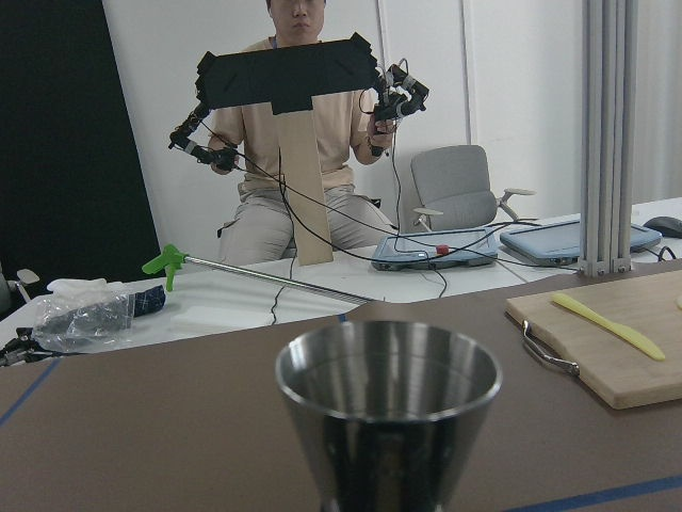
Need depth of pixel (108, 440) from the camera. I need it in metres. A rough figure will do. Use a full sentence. The camera sees pixel (108, 440) at a depth of 0.50 m.
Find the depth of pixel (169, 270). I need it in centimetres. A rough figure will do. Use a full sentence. Relative to the camera, pixel (169, 270) sits at a depth of 124 cm.
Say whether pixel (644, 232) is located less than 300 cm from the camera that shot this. Yep
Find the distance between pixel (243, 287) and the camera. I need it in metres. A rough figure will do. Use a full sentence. Pixel (243, 287) has a depth from the camera of 1.22 m.
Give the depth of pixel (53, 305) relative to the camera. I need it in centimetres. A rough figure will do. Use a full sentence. The z-distance from the camera to pixel (53, 305) is 99 cm.
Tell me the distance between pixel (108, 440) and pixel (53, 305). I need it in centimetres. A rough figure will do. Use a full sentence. As the crow flies, pixel (108, 440) to pixel (53, 305) is 61 cm.
